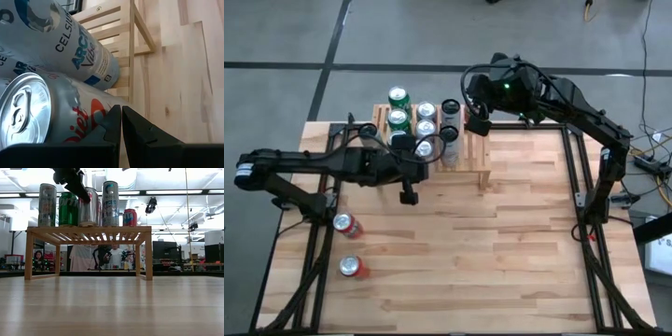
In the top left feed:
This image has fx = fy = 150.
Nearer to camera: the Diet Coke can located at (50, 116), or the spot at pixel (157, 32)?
the Diet Coke can located at (50, 116)
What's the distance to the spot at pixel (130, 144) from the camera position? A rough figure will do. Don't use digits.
eight centimetres
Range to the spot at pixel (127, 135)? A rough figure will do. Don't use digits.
nine centimetres
